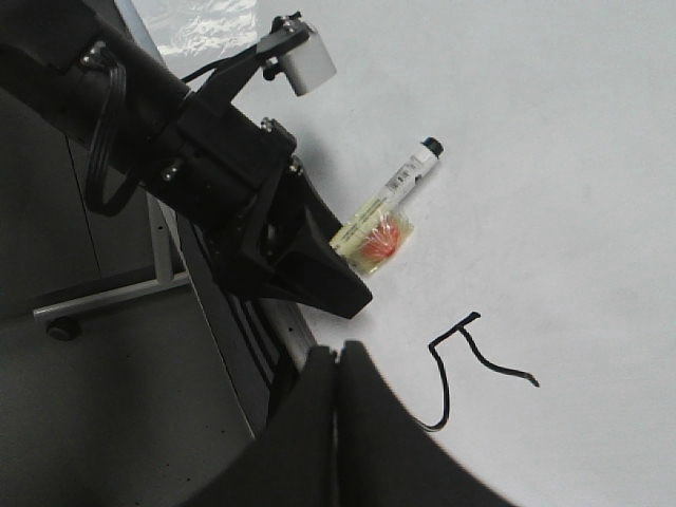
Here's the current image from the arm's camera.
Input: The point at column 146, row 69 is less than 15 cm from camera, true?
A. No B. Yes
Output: A
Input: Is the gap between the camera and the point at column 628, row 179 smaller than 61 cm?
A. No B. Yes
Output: B
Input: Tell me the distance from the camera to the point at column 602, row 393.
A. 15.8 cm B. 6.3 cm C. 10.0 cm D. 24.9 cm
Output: D
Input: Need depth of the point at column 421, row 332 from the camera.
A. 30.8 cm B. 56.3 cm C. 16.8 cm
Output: A
